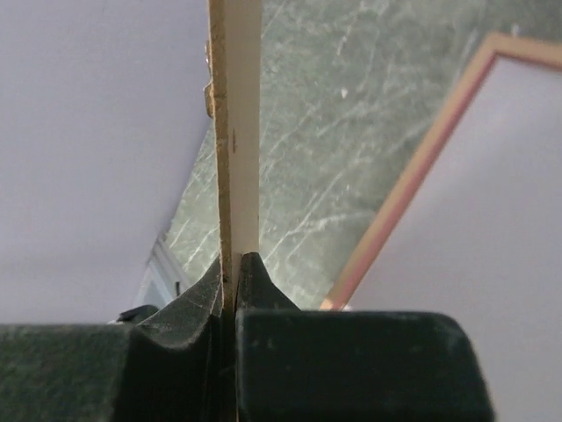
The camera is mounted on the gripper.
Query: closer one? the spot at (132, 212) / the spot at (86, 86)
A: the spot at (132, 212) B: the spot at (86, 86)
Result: B
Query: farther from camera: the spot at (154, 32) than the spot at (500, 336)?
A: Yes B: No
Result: A
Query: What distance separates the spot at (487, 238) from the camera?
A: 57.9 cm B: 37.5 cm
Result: B
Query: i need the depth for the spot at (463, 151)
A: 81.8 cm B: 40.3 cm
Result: B
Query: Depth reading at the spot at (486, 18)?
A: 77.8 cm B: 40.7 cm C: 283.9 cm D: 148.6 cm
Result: B
